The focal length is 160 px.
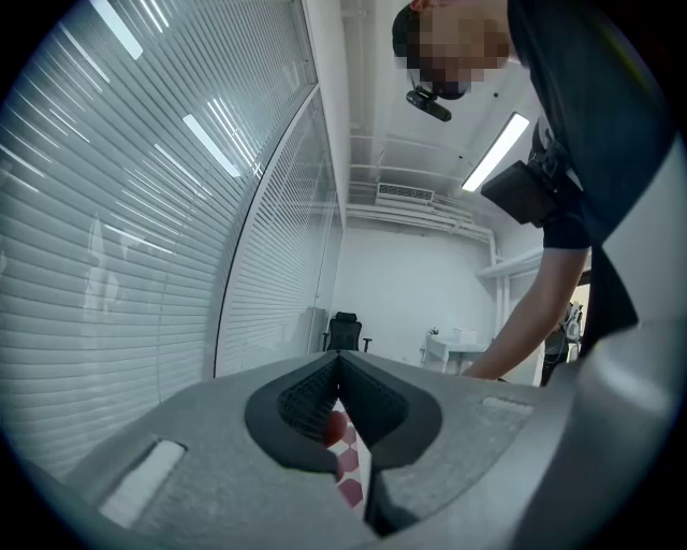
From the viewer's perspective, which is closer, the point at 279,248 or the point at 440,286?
the point at 279,248

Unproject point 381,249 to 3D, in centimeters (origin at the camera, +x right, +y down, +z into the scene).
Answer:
(77.1, -42.3, 294.3)

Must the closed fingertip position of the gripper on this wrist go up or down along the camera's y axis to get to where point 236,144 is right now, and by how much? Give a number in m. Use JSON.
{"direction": "up", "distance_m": 0.424}

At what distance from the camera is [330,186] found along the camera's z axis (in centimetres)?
149.1

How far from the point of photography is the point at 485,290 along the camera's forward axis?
103.50 inches

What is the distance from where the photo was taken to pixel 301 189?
33.72 inches

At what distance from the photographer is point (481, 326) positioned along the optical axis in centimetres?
251.1

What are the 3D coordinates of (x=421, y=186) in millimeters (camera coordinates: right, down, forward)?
(1514, -1608, 2628)

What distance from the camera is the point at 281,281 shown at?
80.1 cm

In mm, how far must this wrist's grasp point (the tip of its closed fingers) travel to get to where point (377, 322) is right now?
2772

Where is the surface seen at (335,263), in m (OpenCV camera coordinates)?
(-0.072, -0.130, 2.409)

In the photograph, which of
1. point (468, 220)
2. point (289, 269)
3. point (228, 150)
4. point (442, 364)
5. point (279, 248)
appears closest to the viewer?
point (228, 150)

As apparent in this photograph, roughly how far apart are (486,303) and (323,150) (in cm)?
378.2

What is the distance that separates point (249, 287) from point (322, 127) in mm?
1247

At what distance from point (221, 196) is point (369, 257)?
2713mm

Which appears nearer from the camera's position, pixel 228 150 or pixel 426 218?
pixel 228 150

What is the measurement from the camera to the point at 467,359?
2.378m

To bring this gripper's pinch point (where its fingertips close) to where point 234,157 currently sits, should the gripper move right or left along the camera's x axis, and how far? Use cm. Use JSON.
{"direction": "left", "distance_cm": 31.1}

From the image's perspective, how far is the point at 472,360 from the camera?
7.720 feet

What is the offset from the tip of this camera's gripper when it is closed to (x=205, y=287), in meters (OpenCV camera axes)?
(-0.360, -0.014, 0.241)

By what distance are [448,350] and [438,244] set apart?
197.6 cm

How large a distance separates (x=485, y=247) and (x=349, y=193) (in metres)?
3.134

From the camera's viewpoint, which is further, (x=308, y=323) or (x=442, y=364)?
(x=442, y=364)

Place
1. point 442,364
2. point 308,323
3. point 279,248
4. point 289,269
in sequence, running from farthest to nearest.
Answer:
point 442,364 > point 308,323 > point 289,269 > point 279,248

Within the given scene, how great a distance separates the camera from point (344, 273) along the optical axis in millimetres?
2888

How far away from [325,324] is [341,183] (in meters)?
1.993

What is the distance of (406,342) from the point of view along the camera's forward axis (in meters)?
2.579
